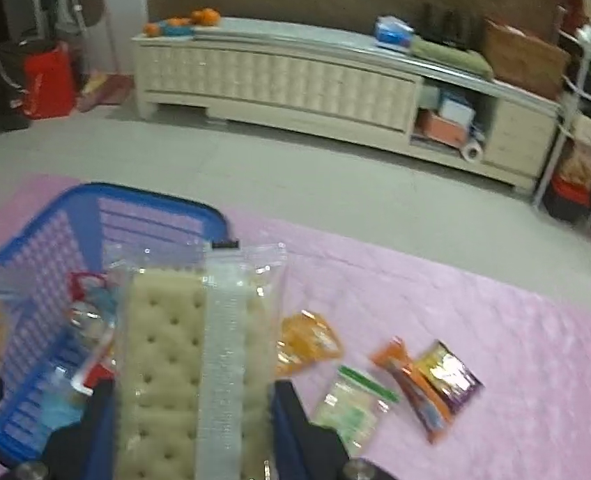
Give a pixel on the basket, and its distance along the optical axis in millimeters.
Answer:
[67,254], 369 millimeters

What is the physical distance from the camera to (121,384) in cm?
9.5

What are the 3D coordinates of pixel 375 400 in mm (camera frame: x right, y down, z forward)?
(75, 137, 355)

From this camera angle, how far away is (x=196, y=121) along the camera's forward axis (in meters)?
1.666

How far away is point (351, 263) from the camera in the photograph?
1.656ft

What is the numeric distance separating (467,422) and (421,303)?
0.150m

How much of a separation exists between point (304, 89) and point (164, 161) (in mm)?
571

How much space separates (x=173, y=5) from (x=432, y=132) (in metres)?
1.229

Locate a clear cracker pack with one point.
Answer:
(192, 400)

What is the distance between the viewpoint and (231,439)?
0.093m

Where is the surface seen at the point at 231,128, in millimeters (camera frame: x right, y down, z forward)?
(-239, -443, 1641)

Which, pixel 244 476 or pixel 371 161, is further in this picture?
pixel 371 161

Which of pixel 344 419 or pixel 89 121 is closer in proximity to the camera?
pixel 344 419

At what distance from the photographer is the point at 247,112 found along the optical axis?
159.1 centimetres

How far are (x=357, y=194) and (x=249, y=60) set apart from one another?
615mm

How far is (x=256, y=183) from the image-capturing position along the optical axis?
136.6 cm

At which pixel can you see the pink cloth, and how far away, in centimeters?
(541, 435), 35.4 centimeters

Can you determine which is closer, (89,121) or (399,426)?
(399,426)

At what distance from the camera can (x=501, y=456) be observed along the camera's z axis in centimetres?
33.5

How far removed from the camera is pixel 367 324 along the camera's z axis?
437mm
